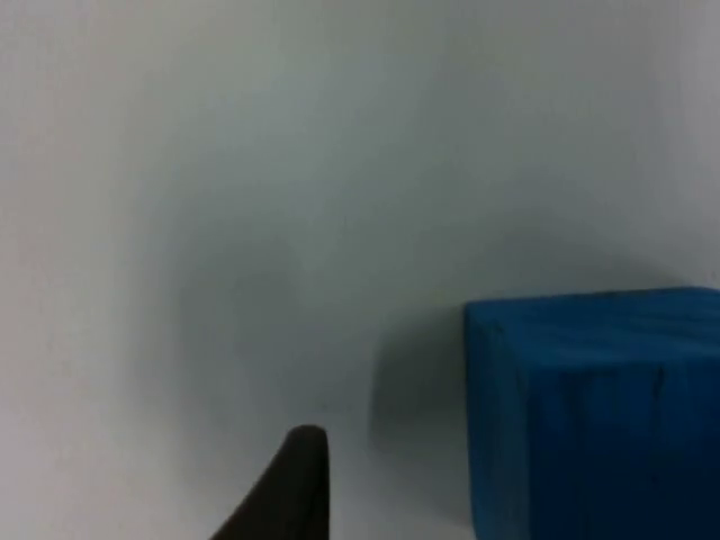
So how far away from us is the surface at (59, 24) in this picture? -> 12.9 cm
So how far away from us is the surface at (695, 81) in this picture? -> 13.3 cm
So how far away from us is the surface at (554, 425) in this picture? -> 8.9 cm
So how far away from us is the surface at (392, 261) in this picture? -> 13.7 cm
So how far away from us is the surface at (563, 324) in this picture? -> 11.3 cm
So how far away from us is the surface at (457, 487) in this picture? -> 14.4 cm
